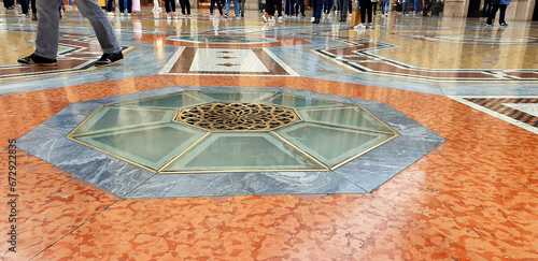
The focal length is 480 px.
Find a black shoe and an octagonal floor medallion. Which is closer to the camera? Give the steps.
Black shoe: at (37, 60), depth ≈ 336.1 cm
Octagonal floor medallion: at (230, 142), depth ≈ 183.1 cm
Depths: 183.1 < 336.1
Closer: octagonal floor medallion
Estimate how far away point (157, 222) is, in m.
1.330
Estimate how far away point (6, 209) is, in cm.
136.5
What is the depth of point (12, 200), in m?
1.410
